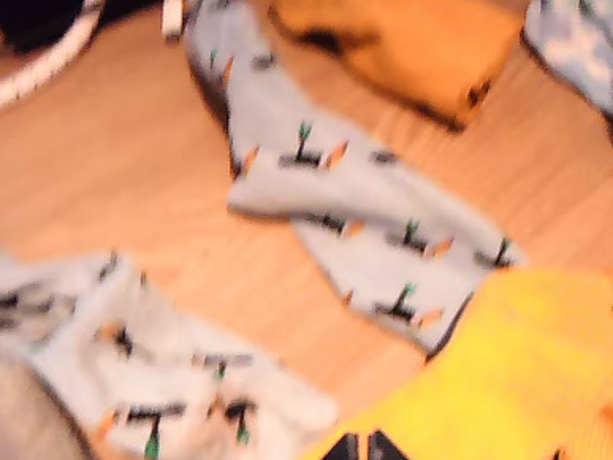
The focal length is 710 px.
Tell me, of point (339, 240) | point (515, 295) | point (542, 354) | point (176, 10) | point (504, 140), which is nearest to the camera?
point (542, 354)

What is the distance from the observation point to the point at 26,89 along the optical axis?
40.1cm

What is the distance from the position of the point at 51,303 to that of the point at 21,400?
0.048m

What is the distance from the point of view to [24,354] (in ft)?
0.874

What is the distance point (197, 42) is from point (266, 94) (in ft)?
0.212

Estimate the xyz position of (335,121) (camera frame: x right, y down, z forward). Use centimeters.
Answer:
(1.3, -4.9, 32.9)

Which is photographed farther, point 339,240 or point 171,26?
point 171,26

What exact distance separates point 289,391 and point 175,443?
4.9 centimetres

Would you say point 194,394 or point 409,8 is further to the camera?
point 409,8

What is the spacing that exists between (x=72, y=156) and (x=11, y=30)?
0.329ft

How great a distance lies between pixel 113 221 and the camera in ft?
1.166

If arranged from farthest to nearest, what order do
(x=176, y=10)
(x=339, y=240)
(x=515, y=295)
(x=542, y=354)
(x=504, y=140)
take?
(x=176, y=10) → (x=504, y=140) → (x=339, y=240) → (x=515, y=295) → (x=542, y=354)

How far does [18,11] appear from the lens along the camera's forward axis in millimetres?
438

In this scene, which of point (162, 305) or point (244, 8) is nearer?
point (162, 305)

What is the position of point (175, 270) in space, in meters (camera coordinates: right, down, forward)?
(-0.061, 0.019, 0.338)

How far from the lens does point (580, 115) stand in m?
0.414

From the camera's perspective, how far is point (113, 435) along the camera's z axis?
0.249m

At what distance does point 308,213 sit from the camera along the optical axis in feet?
1.124

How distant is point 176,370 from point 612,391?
0.167 meters

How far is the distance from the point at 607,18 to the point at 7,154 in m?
0.350

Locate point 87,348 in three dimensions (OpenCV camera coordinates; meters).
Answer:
(-0.081, 0.044, 0.266)

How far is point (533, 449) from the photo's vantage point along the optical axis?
26.4cm

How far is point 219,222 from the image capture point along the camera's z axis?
357 millimetres
